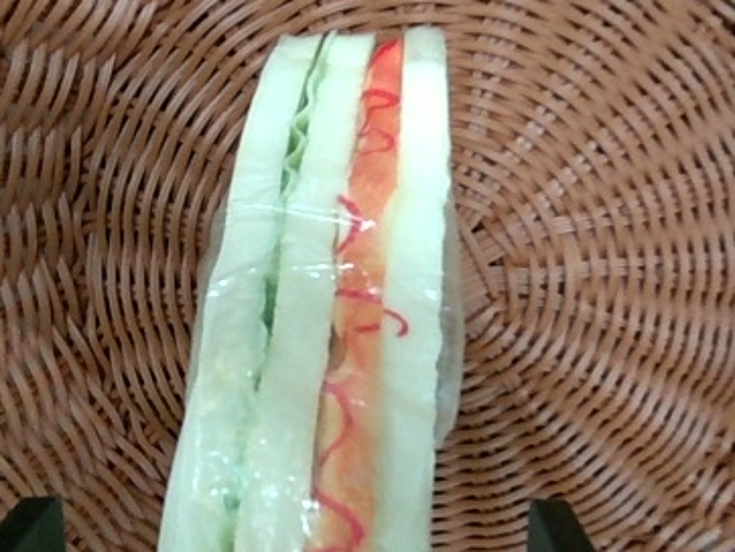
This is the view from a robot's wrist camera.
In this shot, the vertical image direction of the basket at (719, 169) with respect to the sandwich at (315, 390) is up.
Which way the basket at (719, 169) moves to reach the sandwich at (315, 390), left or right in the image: left.
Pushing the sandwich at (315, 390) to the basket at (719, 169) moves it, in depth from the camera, farther
